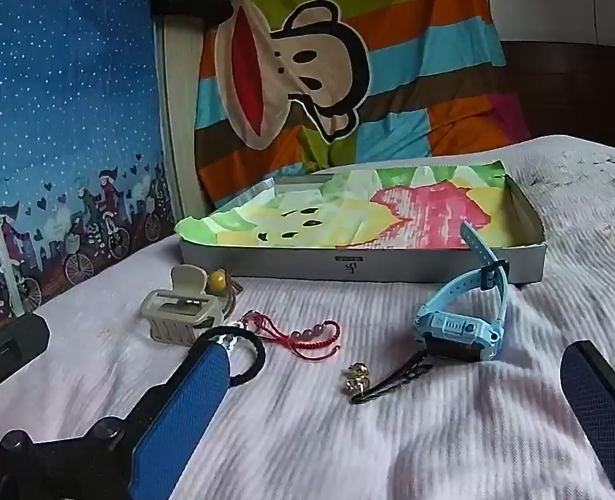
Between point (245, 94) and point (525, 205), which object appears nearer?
point (525, 205)

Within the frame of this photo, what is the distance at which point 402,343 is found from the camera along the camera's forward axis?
253mm

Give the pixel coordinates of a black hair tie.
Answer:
(251, 354)

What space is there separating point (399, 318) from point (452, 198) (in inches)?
9.87

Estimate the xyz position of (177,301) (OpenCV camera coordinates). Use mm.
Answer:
(-101, 40, 291)

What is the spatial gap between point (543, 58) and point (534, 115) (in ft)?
0.90

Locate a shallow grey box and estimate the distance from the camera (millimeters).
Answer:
[363,268], 318 millimeters

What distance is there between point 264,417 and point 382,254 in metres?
0.16

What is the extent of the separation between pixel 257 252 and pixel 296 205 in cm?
20.2

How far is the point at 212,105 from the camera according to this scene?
59.31 inches

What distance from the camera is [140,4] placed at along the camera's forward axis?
1.07 metres

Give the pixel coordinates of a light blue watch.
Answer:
(462, 316)

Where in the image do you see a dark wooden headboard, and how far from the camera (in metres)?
(568, 89), 1.329 metres

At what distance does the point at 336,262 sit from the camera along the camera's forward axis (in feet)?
1.06

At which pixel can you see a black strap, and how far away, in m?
(393, 382), 0.225 m

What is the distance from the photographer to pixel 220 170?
1.53m

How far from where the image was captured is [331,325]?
11.20 inches

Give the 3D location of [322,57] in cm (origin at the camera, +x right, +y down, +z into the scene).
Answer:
(3.7, -81.1, 152.3)

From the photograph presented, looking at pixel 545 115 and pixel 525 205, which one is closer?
pixel 525 205

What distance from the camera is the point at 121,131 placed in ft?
3.52

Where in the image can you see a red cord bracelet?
(303, 335)

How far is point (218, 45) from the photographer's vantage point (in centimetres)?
147.0

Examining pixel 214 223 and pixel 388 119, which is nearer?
pixel 214 223
